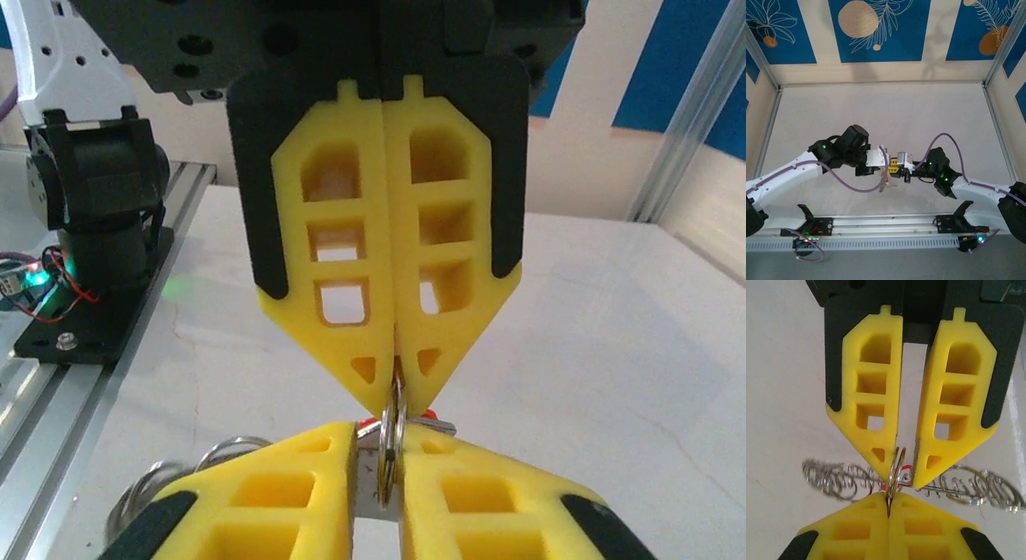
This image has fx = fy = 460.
How far is the key at (371, 480) from where the fingertips are?
Answer: approximately 0.9 cm
